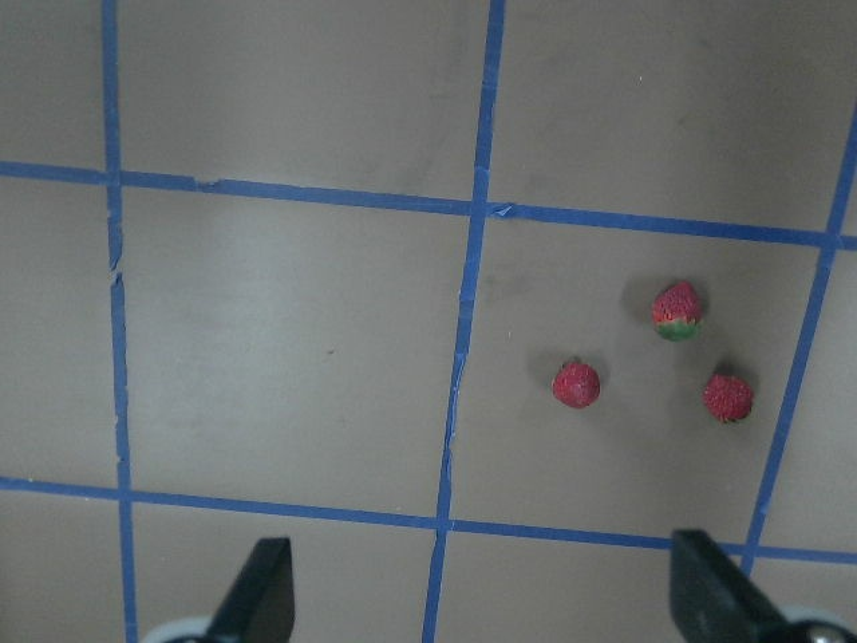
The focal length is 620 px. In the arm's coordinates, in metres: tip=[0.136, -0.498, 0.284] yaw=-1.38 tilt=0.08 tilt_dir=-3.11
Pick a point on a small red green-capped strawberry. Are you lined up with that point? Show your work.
Small red green-capped strawberry: pixel (676, 308)
Going straight down, the gripper lands at: (456, 332)
Error right in the image ~ 0.142 m
Error up in the image ~ 0.018 m
Image right, in the arm's axes = (cos(yaw), sin(yaw)) = (cos(-1.38), sin(-1.38)) = (0.190, -0.982)
Image up, in the arm's axes = (-sin(yaw), cos(yaw)) = (0.982, 0.190)
Move = error right * image right + error up * image up = 0.142 * (0.190, -0.982) + 0.018 * (0.982, 0.190) = (0.045, -0.136) m
Target = tip + move = (0.136, -0.498) + (0.045, -0.136) = (0.181, -0.634) m
Distance to move = sqrt(0.045**2 + (-0.136)**2) = 0.143 m
Lined up (within 0.02 m)? 0.143 >= 0.02, so no
